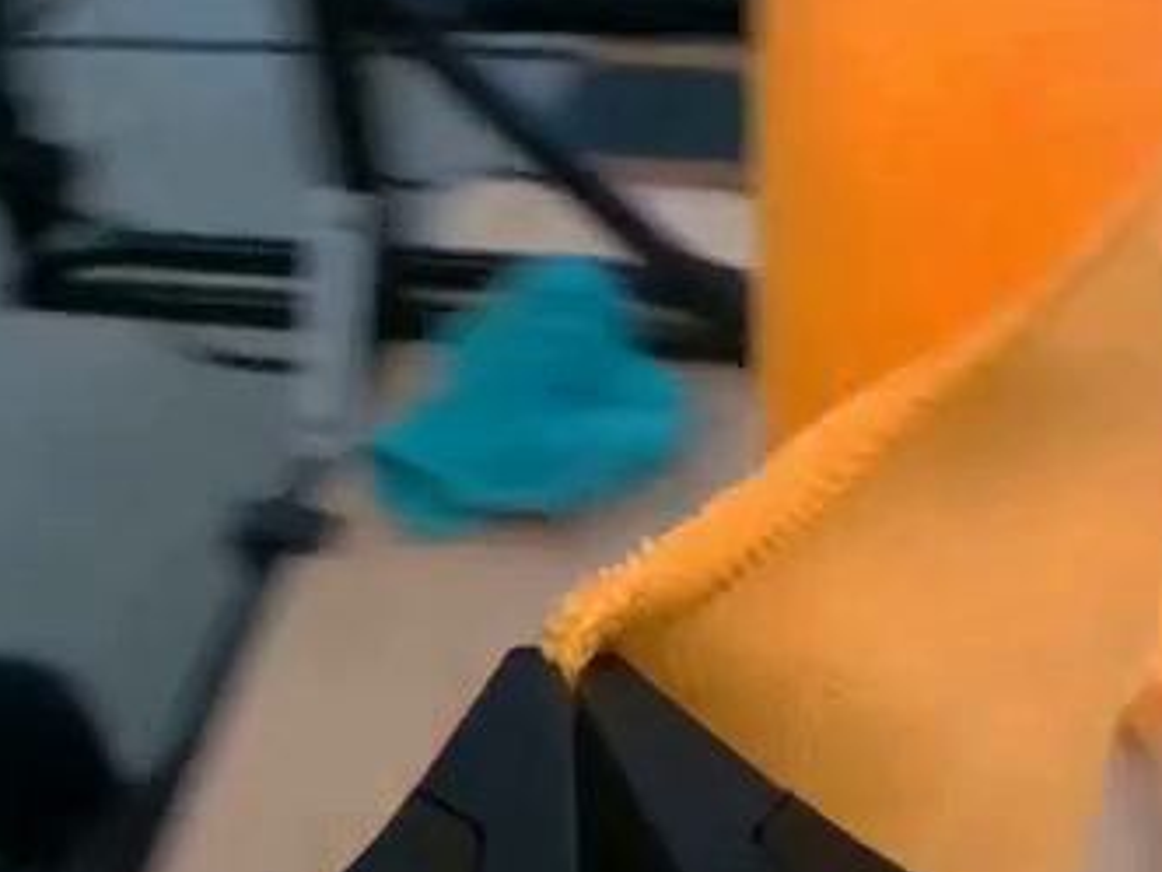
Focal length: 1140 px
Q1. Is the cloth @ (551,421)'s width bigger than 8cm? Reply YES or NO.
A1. YES.

